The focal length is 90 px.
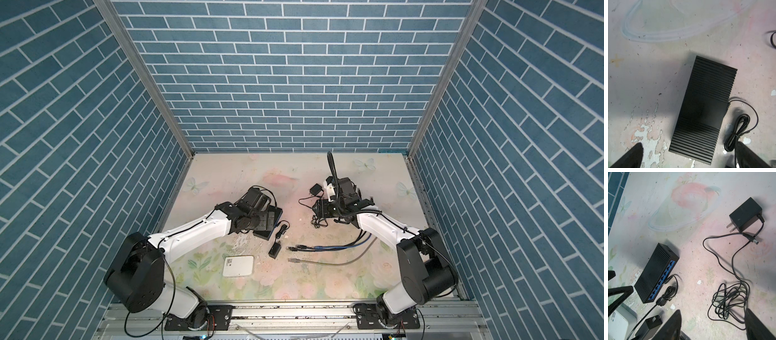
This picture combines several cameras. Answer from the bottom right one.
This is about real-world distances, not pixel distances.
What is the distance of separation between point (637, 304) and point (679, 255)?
0.206m

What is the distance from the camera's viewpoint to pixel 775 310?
0.410 feet

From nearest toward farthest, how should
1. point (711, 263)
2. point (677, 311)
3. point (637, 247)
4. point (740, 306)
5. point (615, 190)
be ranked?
1. point (677, 311)
2. point (740, 306)
3. point (711, 263)
4. point (637, 247)
5. point (615, 190)

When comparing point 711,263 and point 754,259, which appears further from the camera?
point 711,263

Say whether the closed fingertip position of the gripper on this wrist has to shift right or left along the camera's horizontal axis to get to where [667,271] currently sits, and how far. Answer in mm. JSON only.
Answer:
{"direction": "left", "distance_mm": 80}

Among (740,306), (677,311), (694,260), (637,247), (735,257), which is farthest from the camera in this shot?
(637,247)

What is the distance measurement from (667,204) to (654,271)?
21.6cm

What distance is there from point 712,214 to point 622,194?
0.561m

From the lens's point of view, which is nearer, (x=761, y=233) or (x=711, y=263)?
(x=761, y=233)

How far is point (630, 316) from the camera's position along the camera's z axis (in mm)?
325

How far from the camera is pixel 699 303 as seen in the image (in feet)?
0.676

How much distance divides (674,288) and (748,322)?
0.196 m

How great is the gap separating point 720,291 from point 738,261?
0.068 metres

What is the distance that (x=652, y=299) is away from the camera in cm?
28.3

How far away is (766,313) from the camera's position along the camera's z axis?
0.132 meters

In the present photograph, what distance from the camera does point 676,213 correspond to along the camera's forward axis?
1.024 ft

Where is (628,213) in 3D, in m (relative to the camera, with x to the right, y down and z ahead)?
(-0.272, -0.176, 0.496)

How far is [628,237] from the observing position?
45.4 cm

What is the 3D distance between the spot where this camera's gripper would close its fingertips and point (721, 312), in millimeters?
104

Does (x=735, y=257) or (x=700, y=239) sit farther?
(x=700, y=239)

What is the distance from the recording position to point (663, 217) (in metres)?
0.345

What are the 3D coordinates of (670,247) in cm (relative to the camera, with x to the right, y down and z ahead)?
(-5.7, -2.2, 29.5)

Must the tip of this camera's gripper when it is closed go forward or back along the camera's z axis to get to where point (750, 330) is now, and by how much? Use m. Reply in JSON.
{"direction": "back", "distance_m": 0.024}

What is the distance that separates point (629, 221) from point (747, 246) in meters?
0.495

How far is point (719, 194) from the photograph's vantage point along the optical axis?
234mm

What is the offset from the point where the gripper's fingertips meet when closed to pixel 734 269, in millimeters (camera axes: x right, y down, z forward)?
(67, -29, 86)

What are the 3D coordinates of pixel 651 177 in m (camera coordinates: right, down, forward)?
(-0.160, -0.303, 0.448)
